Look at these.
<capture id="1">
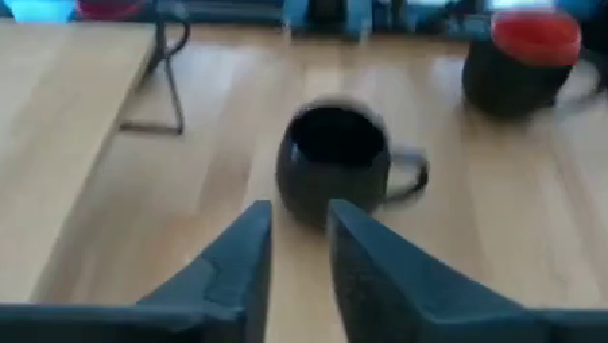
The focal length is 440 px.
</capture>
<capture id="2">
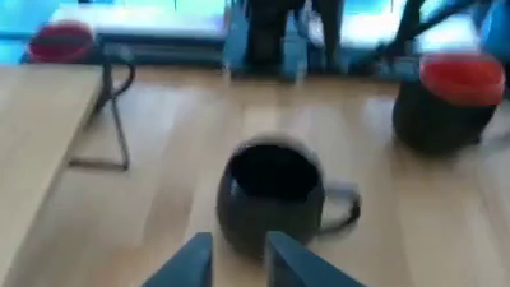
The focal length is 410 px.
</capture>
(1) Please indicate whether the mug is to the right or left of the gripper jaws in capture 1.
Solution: Right.
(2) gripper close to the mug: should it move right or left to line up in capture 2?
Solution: Right.
